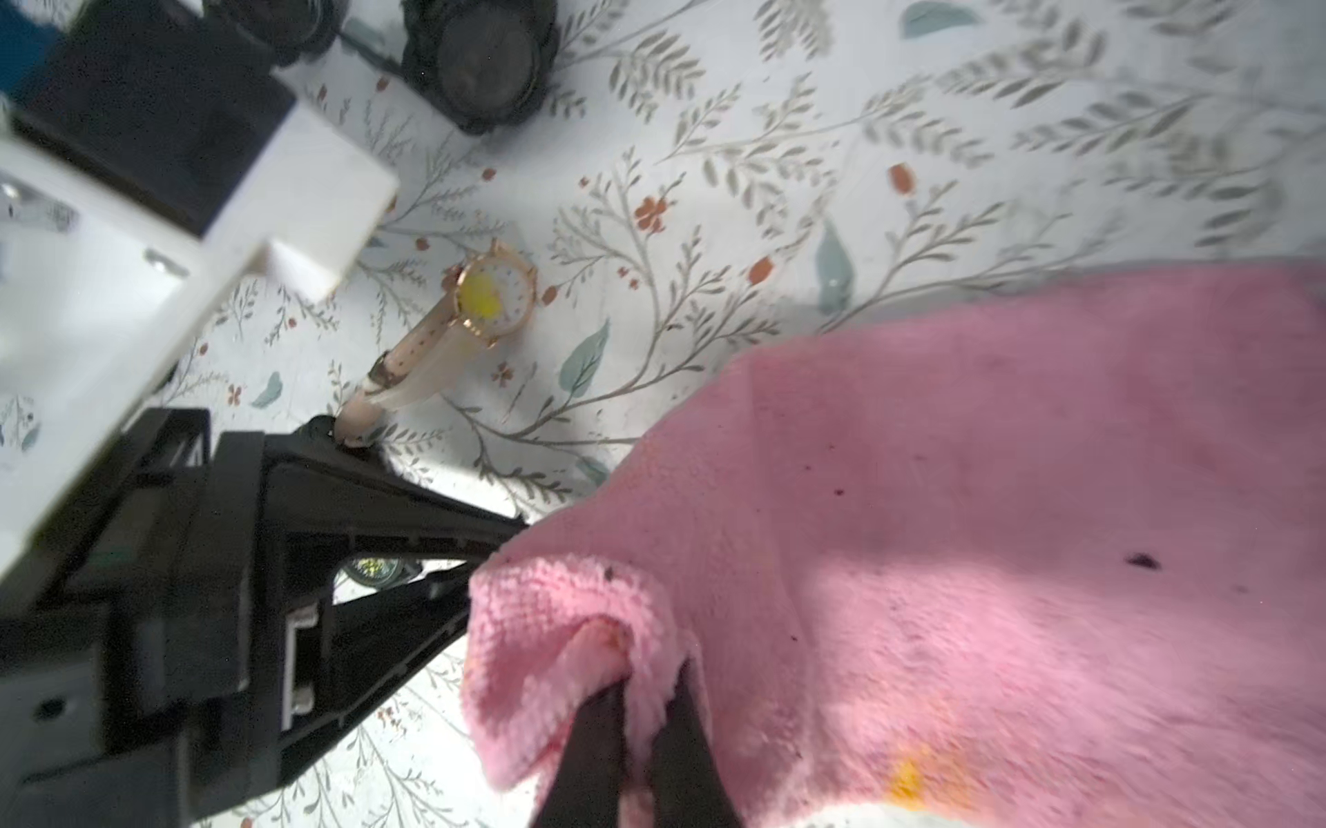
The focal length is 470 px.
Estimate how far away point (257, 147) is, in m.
0.084
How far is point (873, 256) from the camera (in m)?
0.152
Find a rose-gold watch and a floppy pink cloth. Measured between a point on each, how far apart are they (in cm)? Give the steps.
Rose-gold watch: at (485, 308), depth ~ 18.2 cm
Floppy pink cloth: at (872, 530), depth ~ 13.6 cm
Offset in the image plane ~ 14.6 cm
Depth offset = 18.2 - 13.6 = 4.6 cm
Total distance = sqrt(offset in the image plane**2 + depth offset**2) = sqrt(14.6**2 + 4.6**2) = 15.3 cm
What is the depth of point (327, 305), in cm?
23.8
